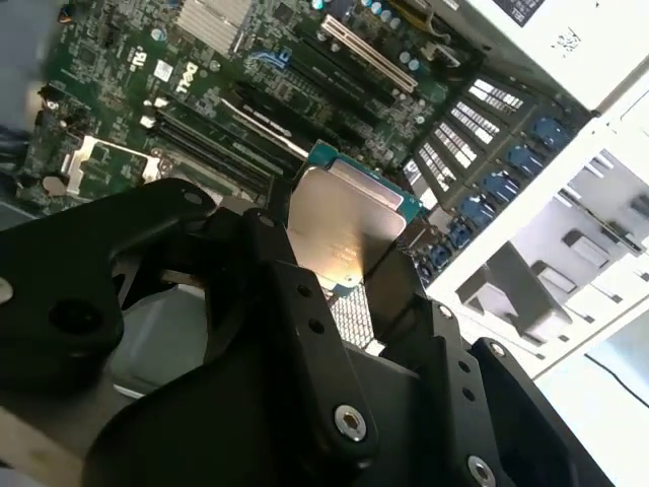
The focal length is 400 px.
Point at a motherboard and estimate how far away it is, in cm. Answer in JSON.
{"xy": [213, 93], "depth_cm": 33.1}
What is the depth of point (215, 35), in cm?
30.3
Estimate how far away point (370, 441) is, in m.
0.061
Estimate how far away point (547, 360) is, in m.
0.543
